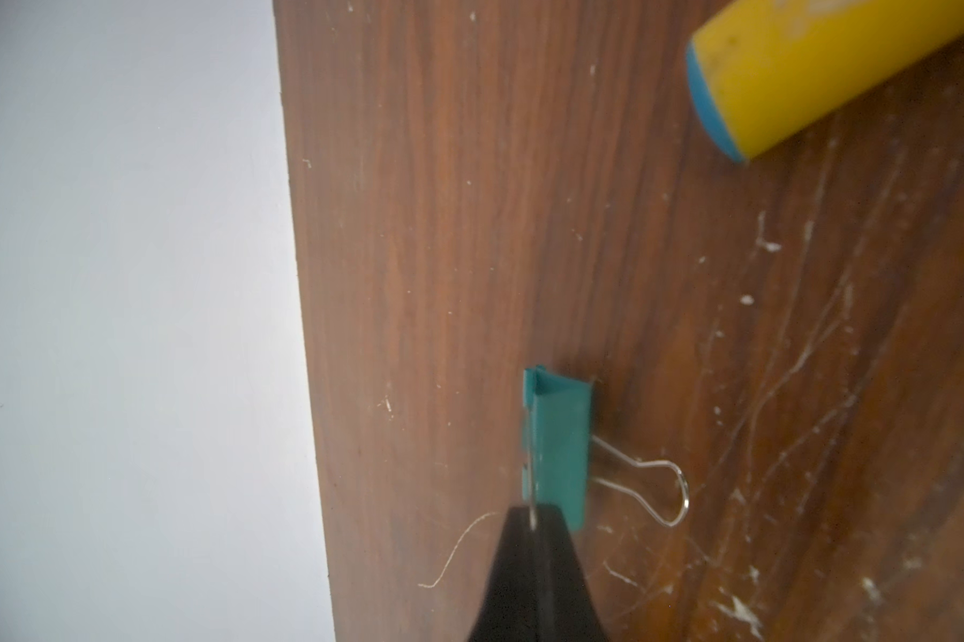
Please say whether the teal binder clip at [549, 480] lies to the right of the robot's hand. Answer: yes
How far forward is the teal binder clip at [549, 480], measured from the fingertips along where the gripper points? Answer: 2.6 centimeters along the approach axis.
